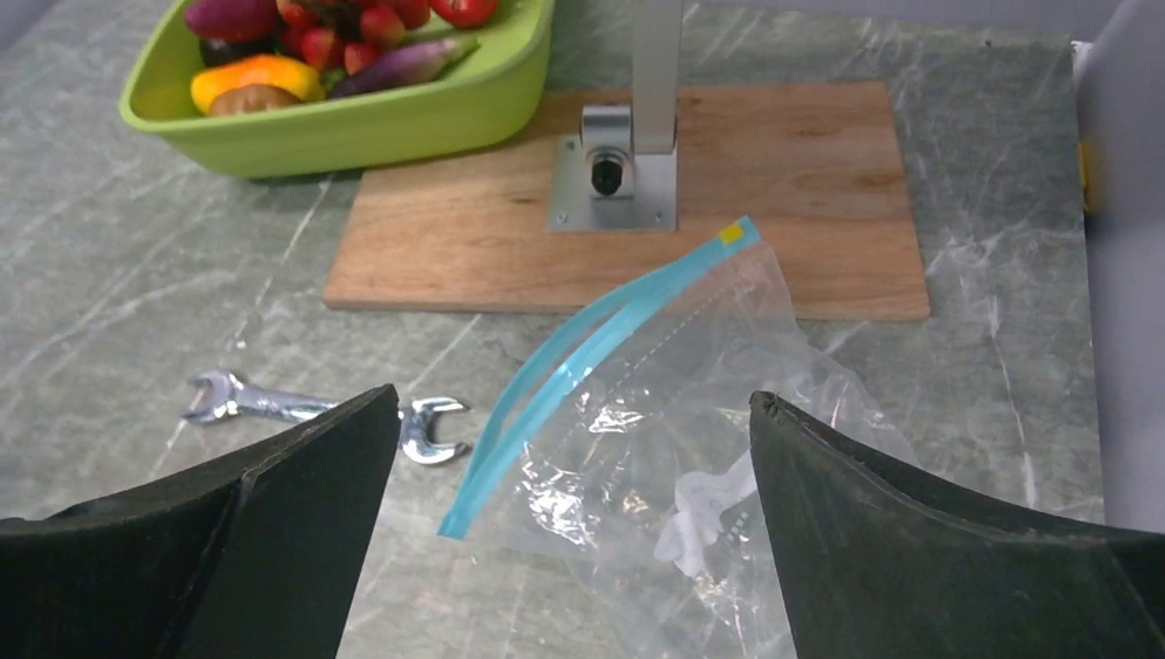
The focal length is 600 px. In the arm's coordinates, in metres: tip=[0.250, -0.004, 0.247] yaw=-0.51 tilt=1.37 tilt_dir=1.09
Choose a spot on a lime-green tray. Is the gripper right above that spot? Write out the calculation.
Lime-green tray: at (443, 117)
Where the gripper would land: (627, 529)
Error right in the picture ~ -0.132 m
Error up in the picture ~ 0.300 m
Picture right, in the arm's axes = (cos(yaw), sin(yaw)) = (cos(-0.51), sin(-0.51)) = (0.873, -0.488)
Picture up, in the arm's axes = (-sin(yaw), cos(yaw)) = (0.488, 0.873)
Move = error right * picture right + error up * picture up = -0.132 * (0.873, -0.488) + 0.300 * (0.488, 0.873) = (0.031, 0.326) m
Target = tip + move = (0.250, -0.004) + (0.031, 0.326) = (0.281, 0.322) m
Length of the move = sqrt(0.031**2 + 0.326**2) = 0.327 m
Lined up (within 0.02 m)? 0.327 >= 0.02, so no
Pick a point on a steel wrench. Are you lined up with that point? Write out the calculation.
Steel wrench: at (232, 397)
Where the gripper would land: (627, 529)
Error right in the picture ~ -0.293 m
Error up in the picture ~ 0.106 m
Picture right, in the arm's axes = (cos(yaw), sin(yaw)) = (cos(-0.51), sin(-0.51)) = (0.873, -0.488)
Picture up, in the arm's axes = (-sin(yaw), cos(yaw)) = (0.488, 0.873)
Move = error right * picture right + error up * picture up = -0.293 * (0.873, -0.488) + 0.106 * (0.488, 0.873) = (-0.204, 0.236) m
Target = tip + move = (0.250, -0.004) + (-0.204, 0.236) = (0.046, 0.232) m
Length of the move = sqrt((-0.204)**2 + 0.236**2) = 0.312 m
Lined up (within 0.02 m)? 0.312 >= 0.02, so no
